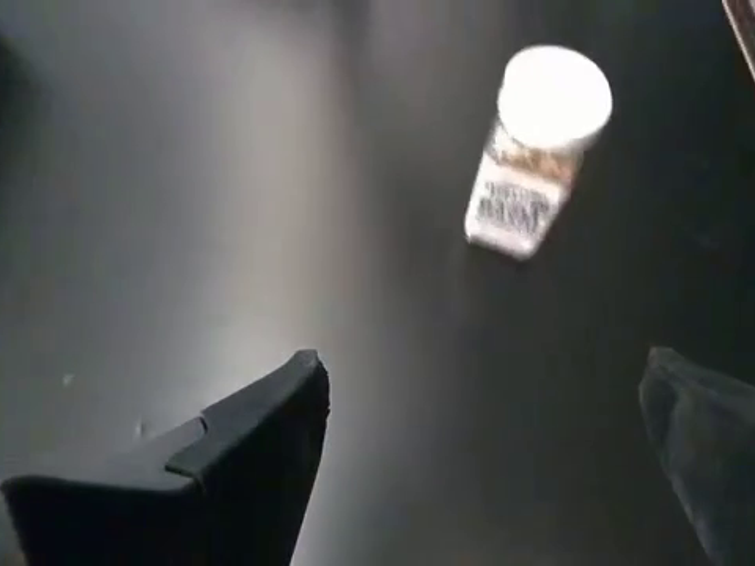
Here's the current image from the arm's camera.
Question: Could you tell me the side and height adjustment to line the gripper up with the jar at (541, 142)?
Answer: right: 3.2 cm; up: 4.1 cm

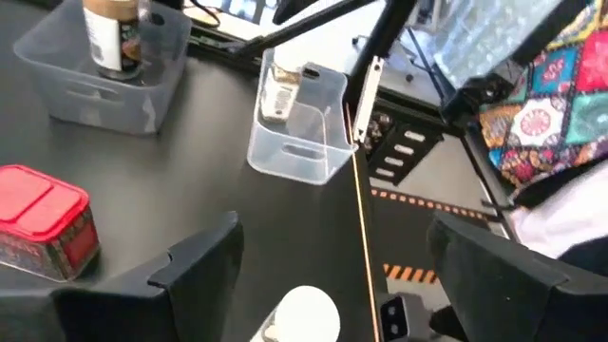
Question: Could you tell me the side and height adjustment to line the gripper up with the lid at (304, 313)?
Answer: left: 1.2 cm; down: 10.6 cm

